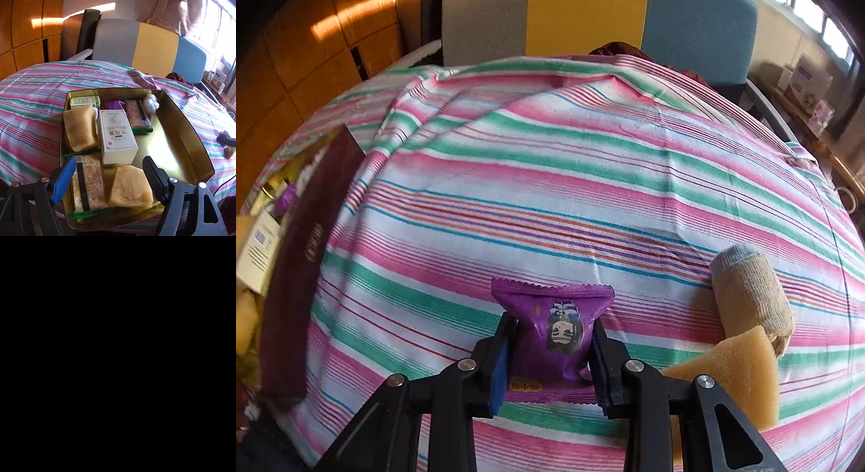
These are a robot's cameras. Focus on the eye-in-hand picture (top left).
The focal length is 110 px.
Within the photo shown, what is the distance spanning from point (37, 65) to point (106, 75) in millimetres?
459

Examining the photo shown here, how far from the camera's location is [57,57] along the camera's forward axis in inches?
40.89

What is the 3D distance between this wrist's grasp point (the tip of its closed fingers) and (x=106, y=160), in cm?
4.4

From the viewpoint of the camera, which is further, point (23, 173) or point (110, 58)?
point (110, 58)

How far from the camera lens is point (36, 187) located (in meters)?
0.051

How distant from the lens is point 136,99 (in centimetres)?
32.0

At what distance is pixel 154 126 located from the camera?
0.921 feet

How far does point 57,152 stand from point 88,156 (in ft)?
0.247

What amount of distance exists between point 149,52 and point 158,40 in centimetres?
15.9

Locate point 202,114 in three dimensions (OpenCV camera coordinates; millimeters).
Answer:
(381, -24, 401)

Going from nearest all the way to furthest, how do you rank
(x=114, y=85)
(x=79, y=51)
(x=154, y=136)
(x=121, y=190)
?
(x=121, y=190) < (x=154, y=136) < (x=114, y=85) < (x=79, y=51)

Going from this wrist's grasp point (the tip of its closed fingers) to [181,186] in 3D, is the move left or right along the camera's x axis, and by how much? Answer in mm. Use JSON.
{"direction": "right", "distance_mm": 59}

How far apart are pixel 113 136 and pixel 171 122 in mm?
203

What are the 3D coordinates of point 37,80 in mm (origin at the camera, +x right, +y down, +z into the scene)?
(-344, -171, 373)

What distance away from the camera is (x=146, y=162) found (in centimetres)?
10.2

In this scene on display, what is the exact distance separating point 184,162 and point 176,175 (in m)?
0.043

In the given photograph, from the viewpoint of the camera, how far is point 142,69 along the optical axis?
0.935 m

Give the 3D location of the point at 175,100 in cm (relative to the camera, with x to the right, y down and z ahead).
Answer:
(22.9, -7.3, 40.1)

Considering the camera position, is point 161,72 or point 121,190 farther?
point 161,72

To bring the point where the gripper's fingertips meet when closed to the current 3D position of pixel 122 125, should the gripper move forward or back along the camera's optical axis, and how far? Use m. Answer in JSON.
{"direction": "forward", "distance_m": 0.065}

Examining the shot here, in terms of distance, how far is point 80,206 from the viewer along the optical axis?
111mm

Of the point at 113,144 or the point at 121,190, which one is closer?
the point at 121,190

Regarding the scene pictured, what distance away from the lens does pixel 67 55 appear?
3.651ft

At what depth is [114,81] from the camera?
16.40 inches

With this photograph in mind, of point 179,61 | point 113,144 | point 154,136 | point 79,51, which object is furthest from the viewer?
point 79,51

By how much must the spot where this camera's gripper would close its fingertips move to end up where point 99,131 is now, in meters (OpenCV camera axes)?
(-0.020, -0.023, 0.055)

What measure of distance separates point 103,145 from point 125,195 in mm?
78
